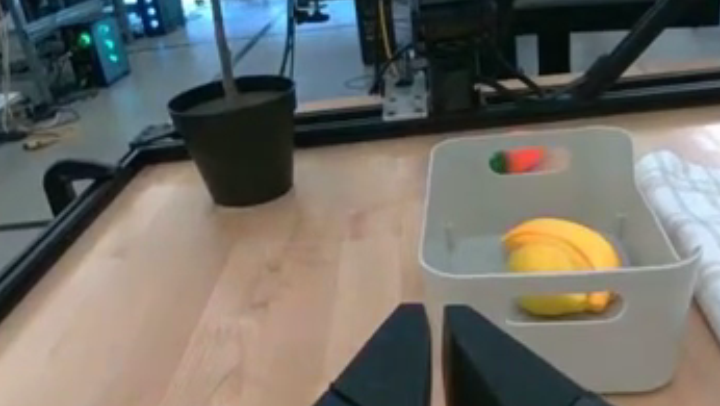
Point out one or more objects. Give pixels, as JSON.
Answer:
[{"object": "tupperware", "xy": [558, 259]}]

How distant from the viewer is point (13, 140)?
149.34 inches

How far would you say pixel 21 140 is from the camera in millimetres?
3770

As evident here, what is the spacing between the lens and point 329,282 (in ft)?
1.619

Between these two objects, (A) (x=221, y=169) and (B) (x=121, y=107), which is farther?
(B) (x=121, y=107)

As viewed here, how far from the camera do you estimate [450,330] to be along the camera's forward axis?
9.5cm

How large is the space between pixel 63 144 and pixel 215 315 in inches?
135.03

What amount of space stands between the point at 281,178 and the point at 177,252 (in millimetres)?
127

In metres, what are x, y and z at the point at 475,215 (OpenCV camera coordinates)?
(0.086, 0.009, 0.497)

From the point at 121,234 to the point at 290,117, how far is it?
0.187m

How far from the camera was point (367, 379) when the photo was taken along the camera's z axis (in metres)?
0.077

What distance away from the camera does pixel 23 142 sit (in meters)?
3.742

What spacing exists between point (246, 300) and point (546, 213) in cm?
22.7

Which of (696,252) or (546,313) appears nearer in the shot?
(696,252)

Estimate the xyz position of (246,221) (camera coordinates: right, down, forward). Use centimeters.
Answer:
(-10.1, 1.7, 60.7)

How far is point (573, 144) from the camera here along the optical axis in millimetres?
465

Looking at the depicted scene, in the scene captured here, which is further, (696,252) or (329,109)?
(329,109)

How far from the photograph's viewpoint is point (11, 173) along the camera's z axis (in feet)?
10.913
